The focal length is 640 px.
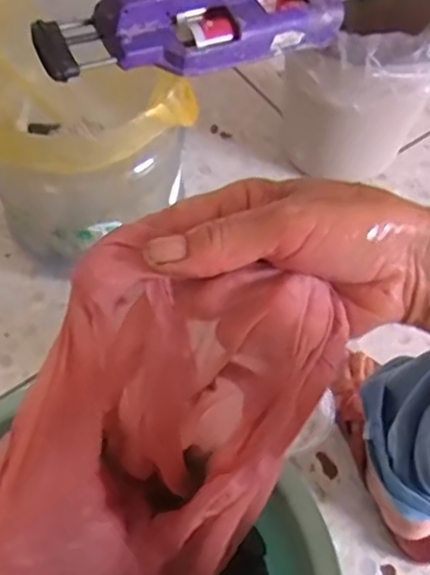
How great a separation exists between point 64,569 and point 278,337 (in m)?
0.248

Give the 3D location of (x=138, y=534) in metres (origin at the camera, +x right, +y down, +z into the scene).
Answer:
(-0.054, 0.172, 0.446)

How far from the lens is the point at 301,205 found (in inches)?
10.15

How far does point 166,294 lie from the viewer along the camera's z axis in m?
0.275

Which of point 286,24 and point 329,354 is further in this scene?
point 286,24

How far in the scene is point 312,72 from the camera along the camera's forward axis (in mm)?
794

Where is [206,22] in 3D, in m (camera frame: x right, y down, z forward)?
(-0.009, -0.276, 0.670)

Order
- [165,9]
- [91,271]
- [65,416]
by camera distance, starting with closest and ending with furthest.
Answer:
[91,271] < [65,416] < [165,9]

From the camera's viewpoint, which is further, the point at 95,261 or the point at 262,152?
the point at 262,152

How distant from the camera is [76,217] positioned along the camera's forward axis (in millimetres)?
756

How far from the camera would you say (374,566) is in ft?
2.343

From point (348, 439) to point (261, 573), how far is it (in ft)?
0.814

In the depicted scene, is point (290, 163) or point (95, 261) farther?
point (290, 163)

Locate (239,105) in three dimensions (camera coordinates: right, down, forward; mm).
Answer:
(41, -308, 1087)

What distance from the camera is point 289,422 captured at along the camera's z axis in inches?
12.27

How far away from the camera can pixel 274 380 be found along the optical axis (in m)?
0.292

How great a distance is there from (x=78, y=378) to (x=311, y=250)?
130mm

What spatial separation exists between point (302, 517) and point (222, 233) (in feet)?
0.873

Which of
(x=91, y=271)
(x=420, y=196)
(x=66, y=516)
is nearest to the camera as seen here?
(x=91, y=271)

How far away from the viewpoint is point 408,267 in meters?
0.273

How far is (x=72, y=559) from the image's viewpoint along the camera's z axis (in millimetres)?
413

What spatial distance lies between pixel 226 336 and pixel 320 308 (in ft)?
0.137
